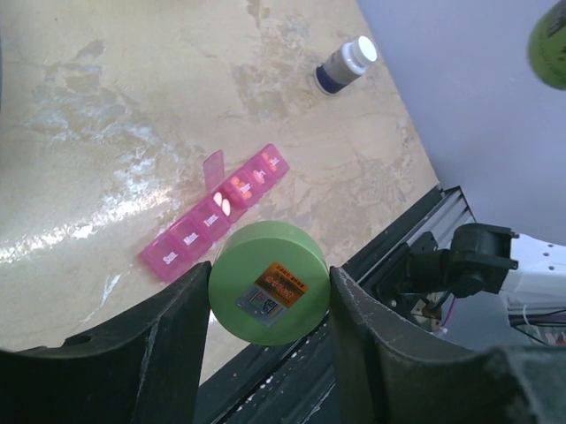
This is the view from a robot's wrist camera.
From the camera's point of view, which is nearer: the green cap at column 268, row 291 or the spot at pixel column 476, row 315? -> the green cap at column 268, row 291
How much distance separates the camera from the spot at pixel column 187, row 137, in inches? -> around 14.5 in
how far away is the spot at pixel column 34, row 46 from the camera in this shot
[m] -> around 0.297 m
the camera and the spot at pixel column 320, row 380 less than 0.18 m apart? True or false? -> false
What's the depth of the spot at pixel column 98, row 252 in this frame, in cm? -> around 28.9 cm
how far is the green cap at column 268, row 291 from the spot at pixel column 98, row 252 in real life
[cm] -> around 21.6 cm
